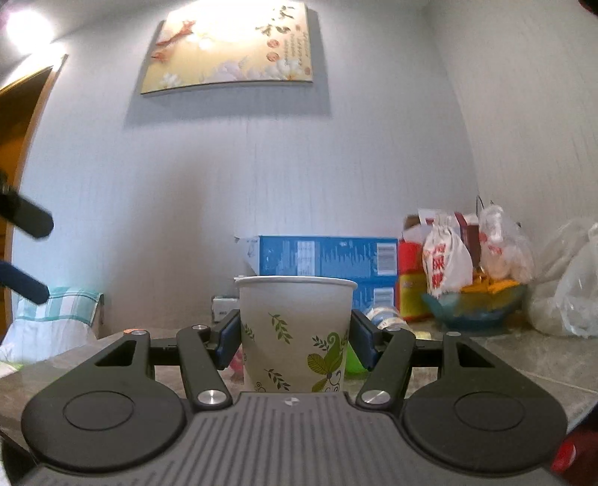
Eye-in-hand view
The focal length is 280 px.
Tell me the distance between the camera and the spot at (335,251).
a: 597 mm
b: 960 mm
a
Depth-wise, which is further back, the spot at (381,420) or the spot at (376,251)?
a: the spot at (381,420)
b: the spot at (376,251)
b
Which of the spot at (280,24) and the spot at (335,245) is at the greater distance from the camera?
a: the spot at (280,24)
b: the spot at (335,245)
a
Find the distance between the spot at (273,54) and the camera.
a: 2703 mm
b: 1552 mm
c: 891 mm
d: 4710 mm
c
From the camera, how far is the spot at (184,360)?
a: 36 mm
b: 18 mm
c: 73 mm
c
